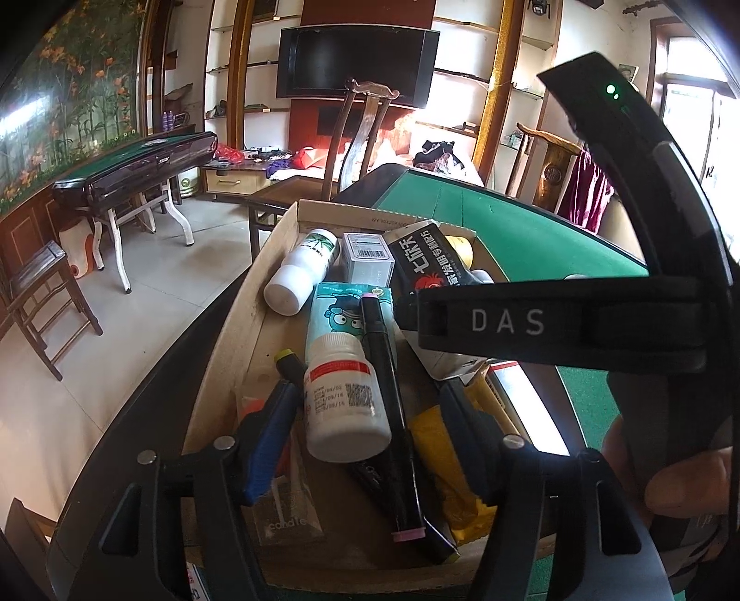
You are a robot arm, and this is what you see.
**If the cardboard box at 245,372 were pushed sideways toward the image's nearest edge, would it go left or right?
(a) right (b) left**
b

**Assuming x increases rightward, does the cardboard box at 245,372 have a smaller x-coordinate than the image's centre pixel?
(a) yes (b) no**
a

